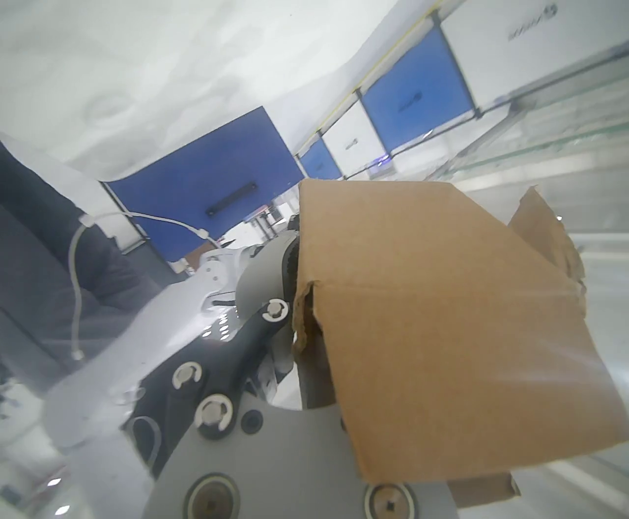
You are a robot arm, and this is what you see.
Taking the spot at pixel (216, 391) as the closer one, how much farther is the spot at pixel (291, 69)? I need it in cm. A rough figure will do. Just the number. 37
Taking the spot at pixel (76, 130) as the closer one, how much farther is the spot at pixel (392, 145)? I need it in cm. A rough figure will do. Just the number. 319
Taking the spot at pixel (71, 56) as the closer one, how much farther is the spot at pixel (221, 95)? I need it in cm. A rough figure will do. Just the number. 21
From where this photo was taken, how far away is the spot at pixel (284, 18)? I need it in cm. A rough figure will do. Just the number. 28
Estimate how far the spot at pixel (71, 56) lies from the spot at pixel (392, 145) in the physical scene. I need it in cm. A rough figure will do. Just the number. 389
